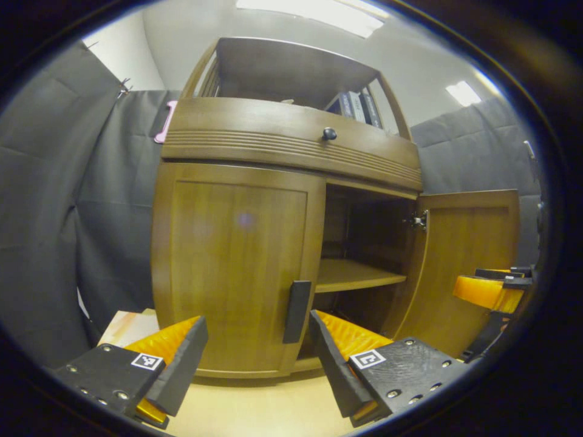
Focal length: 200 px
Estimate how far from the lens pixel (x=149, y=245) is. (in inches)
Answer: 26.5 inches.
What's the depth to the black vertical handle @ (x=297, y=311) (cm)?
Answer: 30.6 centimetres.
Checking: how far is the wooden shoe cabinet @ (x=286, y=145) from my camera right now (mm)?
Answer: 338 millimetres.
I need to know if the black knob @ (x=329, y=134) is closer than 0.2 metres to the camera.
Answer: No.
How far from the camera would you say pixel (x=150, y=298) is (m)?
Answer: 0.641 metres.
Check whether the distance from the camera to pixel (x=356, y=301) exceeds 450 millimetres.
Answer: Yes.
